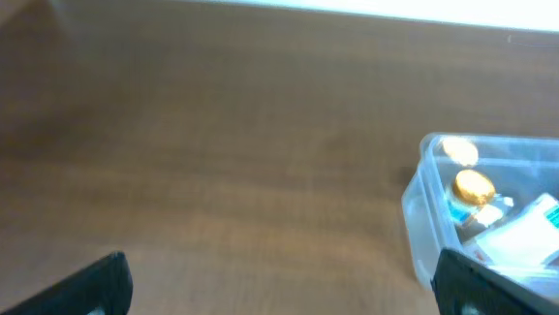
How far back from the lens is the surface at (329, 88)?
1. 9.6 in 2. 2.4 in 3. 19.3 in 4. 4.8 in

3

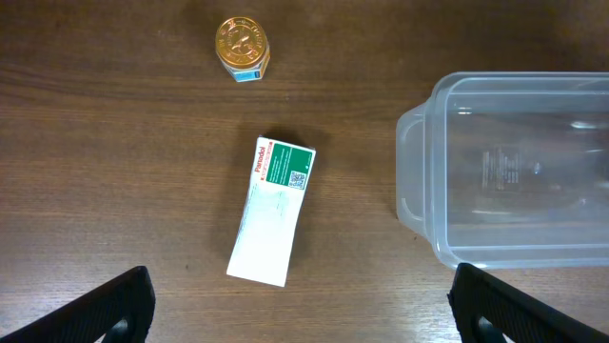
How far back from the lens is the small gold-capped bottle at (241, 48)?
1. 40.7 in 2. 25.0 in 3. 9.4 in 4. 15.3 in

3

